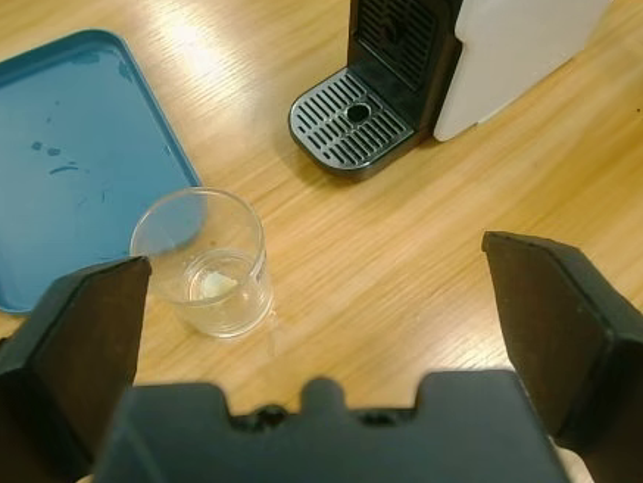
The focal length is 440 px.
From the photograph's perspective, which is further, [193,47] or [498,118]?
[193,47]

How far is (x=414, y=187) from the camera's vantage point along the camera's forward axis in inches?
13.95

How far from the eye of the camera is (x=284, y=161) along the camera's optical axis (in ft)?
1.195

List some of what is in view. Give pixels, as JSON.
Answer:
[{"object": "glass", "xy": [203, 261]}]

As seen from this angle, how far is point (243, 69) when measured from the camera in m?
0.406

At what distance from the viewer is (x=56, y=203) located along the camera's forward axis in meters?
0.341

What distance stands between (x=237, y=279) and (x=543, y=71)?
0.307 meters

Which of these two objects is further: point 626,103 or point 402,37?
point 626,103

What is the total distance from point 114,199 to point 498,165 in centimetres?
30.7

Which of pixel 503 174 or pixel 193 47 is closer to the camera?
pixel 503 174

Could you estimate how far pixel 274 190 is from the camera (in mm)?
352

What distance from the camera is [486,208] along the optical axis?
0.347m

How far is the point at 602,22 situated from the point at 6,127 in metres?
0.545

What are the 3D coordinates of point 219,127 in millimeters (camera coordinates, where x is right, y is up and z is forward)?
(-85, 95, 378)

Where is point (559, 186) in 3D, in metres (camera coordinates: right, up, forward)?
(0.188, 0.043, 0.357)

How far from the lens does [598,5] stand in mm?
356

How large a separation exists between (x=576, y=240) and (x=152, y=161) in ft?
1.101

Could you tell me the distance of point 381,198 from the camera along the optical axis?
350 mm
